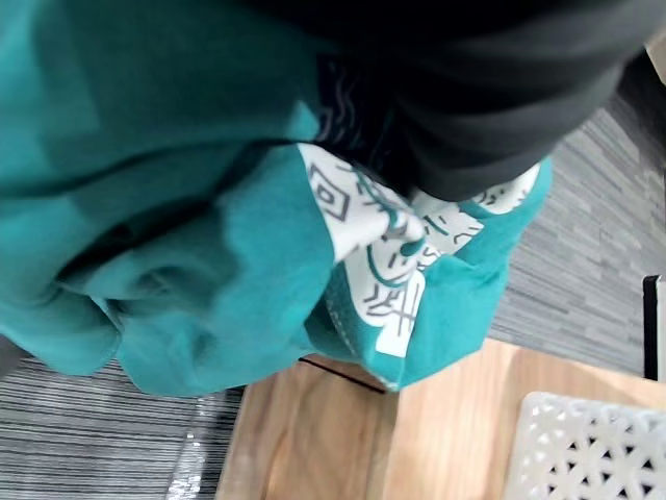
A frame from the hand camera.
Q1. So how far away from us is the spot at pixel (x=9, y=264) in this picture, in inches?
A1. It's about 2.4 inches away.

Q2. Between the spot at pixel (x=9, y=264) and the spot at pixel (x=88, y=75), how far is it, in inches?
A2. I'd say 1.6 inches.

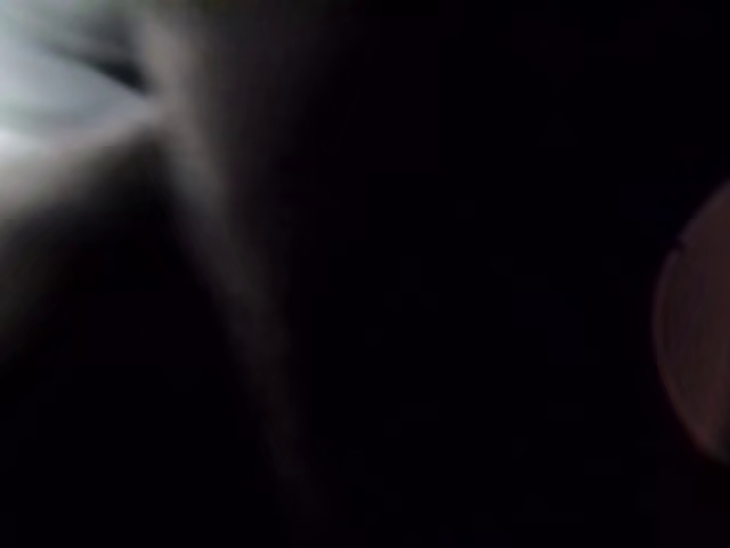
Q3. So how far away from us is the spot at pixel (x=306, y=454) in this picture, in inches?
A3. It's about 3.1 inches away.

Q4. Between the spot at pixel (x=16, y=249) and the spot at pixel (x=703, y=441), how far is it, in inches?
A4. I'd say 7.4 inches.

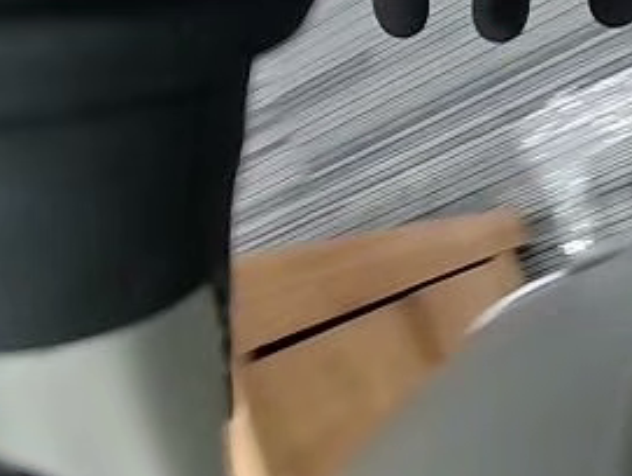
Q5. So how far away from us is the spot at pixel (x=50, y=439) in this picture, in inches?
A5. It's about 2.8 inches away.

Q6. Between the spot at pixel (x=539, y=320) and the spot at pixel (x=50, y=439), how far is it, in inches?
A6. I'd say 3.5 inches.

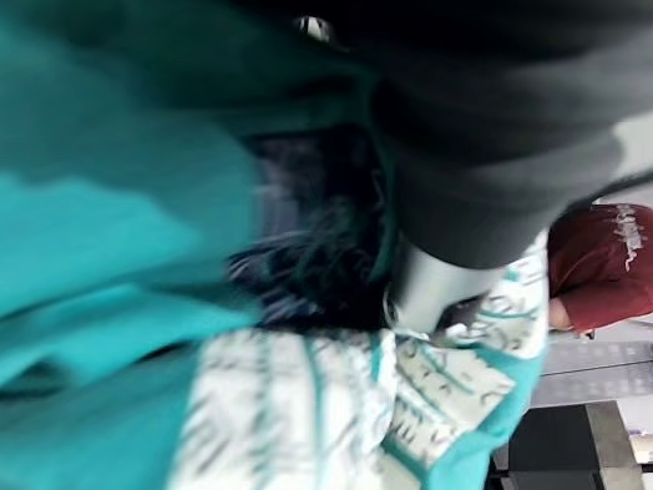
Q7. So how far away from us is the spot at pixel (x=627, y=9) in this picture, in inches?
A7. It's about 3.2 inches away.

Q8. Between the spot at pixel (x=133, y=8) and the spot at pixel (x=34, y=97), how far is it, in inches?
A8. I'd say 1.5 inches.

